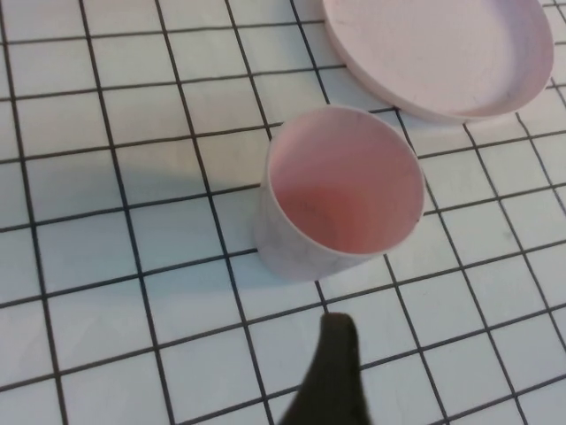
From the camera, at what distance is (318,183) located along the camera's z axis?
0.326m

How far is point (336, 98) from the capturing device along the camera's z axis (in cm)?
39.2

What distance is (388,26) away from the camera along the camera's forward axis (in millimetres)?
424

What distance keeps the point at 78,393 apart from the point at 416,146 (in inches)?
10.71

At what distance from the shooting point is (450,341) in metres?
0.342

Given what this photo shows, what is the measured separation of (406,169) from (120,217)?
0.166 m

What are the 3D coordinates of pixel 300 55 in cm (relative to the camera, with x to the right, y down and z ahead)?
(1.1, -12.0, 39.9)

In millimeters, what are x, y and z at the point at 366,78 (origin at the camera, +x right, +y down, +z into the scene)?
(58, -99, 383)

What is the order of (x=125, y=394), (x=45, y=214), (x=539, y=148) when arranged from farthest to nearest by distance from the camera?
(x=539, y=148), (x=45, y=214), (x=125, y=394)

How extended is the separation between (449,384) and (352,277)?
0.087m

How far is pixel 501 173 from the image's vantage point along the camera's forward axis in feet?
1.322

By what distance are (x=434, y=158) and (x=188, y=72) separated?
7.27 inches

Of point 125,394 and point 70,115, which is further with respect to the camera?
point 70,115

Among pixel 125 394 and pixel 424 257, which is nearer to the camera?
pixel 125 394

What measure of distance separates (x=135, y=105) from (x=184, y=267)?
0.371ft

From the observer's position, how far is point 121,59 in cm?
35.9

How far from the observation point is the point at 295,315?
0.322m

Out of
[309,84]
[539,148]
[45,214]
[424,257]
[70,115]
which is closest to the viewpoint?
[45,214]

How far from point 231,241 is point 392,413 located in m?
0.263

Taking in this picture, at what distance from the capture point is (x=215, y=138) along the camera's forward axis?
353mm

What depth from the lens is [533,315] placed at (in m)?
0.364

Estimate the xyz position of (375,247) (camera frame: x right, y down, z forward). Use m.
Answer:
(0.048, 0.016, 0.287)

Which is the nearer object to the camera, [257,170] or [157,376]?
[157,376]
